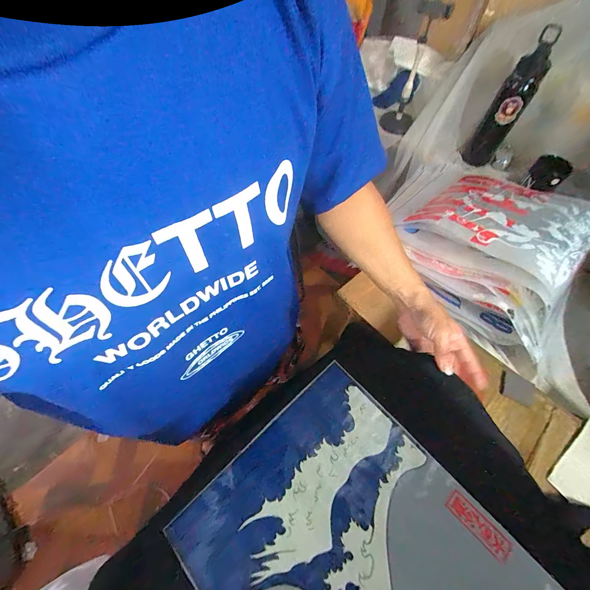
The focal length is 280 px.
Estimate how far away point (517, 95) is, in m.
0.71
